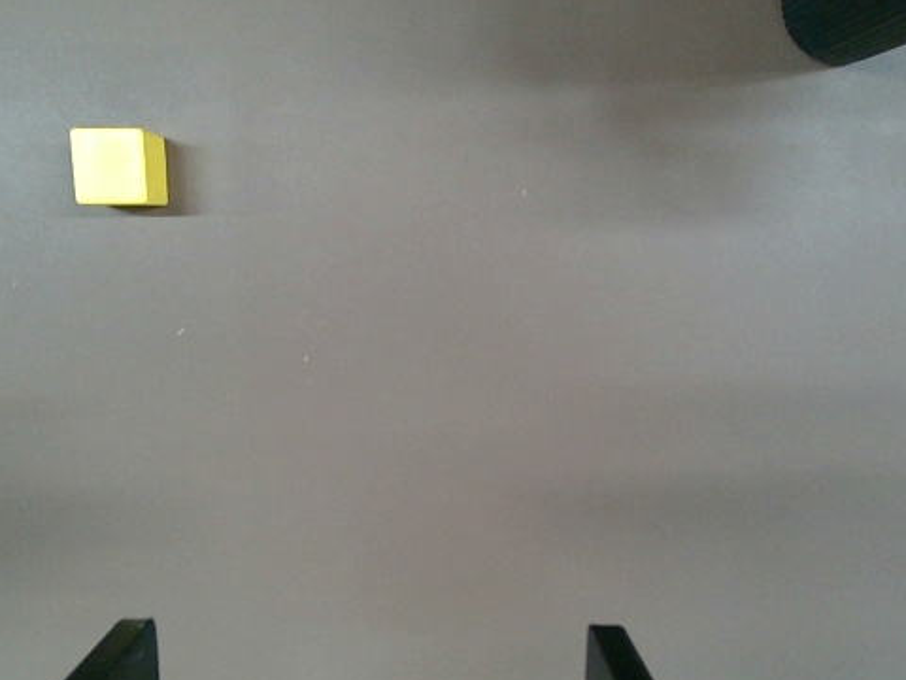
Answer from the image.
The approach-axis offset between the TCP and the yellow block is 34.7 centimeters.
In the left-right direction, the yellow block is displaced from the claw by 19.4 centimeters left.
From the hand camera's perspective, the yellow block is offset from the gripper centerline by 16.3 centimeters up.
